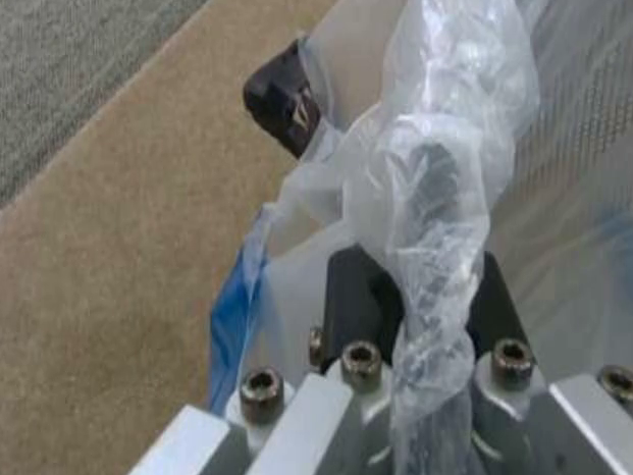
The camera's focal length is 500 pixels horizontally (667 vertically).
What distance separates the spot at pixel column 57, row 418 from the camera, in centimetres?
38.8 cm.
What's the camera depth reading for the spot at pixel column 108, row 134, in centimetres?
51.5 cm.
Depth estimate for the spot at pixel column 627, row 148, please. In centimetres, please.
18.5 cm.
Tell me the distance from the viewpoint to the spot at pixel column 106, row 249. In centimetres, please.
45.6 cm.
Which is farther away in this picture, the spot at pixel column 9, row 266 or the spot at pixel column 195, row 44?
The spot at pixel column 195, row 44.
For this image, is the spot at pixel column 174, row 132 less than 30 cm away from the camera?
No.
